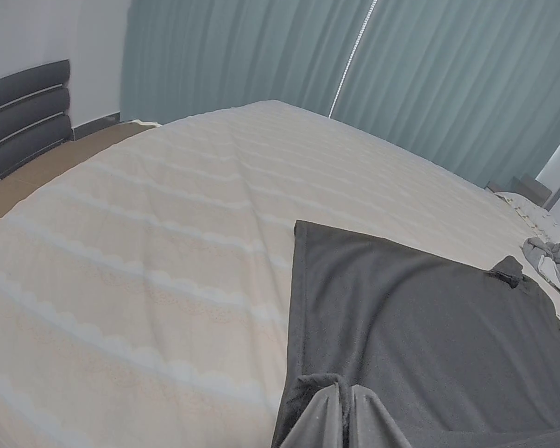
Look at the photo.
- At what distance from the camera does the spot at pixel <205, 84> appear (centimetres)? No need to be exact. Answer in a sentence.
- The distance between the lens and the spot at pixel <205, 84> is 163cm.
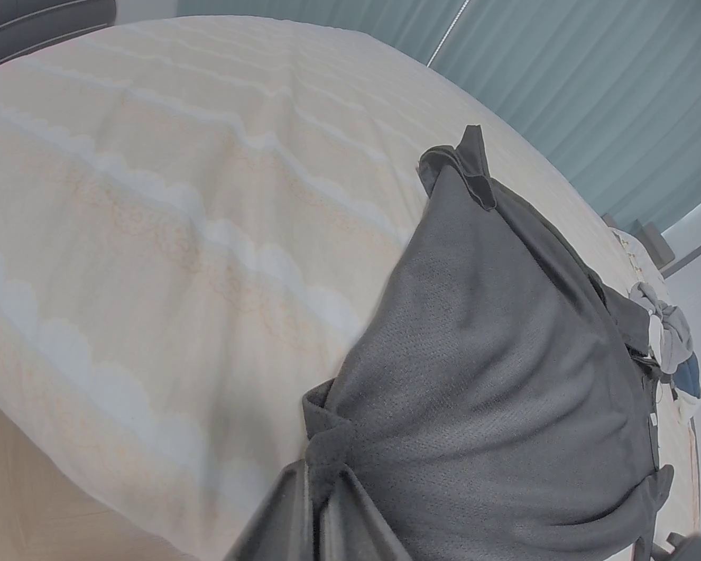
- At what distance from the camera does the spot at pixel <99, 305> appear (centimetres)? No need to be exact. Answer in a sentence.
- The distance between the lens and the spot at pixel <99, 305> is 7cm.
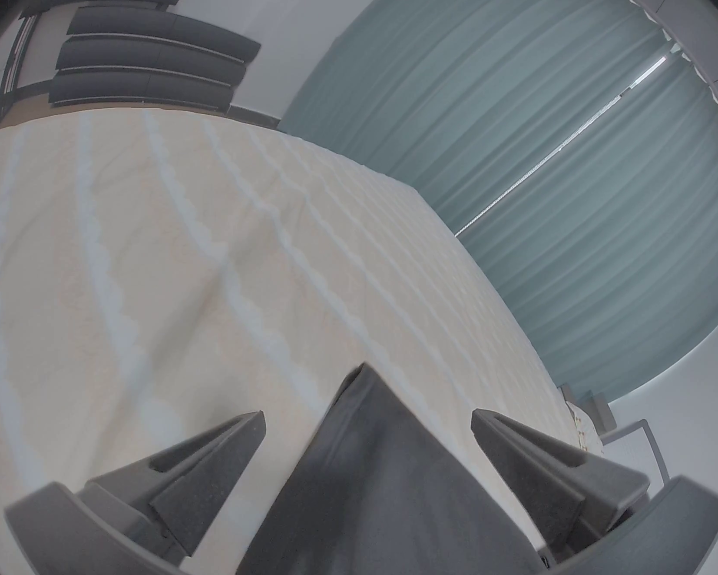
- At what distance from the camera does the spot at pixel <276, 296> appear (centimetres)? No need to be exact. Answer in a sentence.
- The distance between the lens and the spot at pixel <276, 296> is 16cm.
